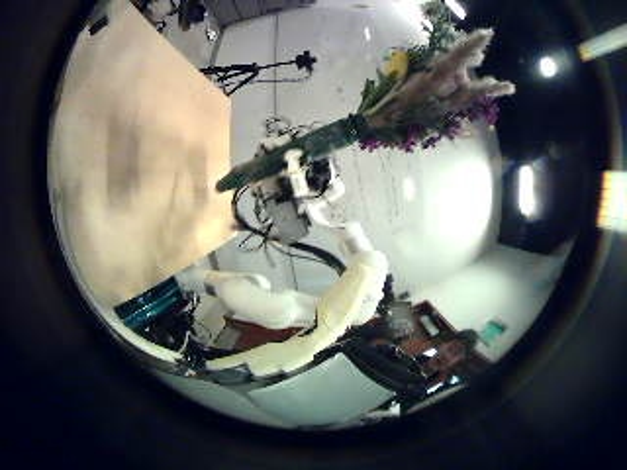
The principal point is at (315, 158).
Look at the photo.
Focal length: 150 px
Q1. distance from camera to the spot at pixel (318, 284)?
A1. 105.8 cm.

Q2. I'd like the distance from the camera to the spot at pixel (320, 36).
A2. The depth is 140.5 cm.

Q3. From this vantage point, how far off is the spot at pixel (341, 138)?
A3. It's 20.9 cm away.

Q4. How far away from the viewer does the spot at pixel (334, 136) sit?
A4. It's 20.9 cm away.

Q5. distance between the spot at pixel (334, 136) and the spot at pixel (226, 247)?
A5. 151.3 cm

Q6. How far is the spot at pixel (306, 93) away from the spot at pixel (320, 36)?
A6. They're about 82.1 cm apart.

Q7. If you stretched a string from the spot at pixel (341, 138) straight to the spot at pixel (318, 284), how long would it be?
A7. Roughly 142.7 cm.

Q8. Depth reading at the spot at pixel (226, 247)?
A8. Its depth is about 111.1 cm.

